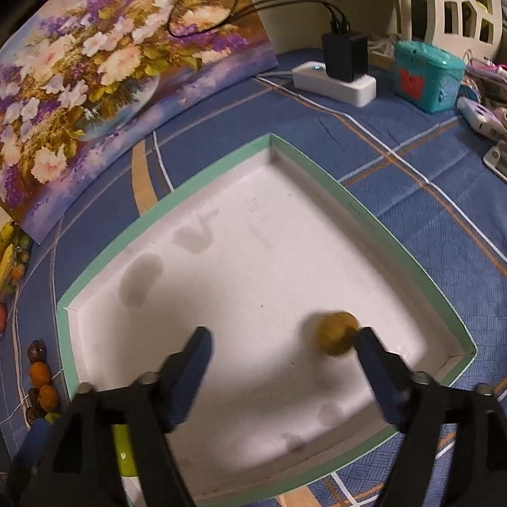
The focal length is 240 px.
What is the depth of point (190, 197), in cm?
20.1
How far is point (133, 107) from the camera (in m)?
0.266
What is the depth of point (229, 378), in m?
0.148
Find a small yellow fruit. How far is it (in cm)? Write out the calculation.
Position in the image: (336, 332)
Opposite edges: (328, 355), (344, 311)
Size in the image = √((344 − 328)² + (355 − 311)²) = 47 px
Actual size ≈ 2.7 cm
Depth = focal length × actual size ÷ size in the image = 240 × 2.7 ÷ 47 = 13.8 cm
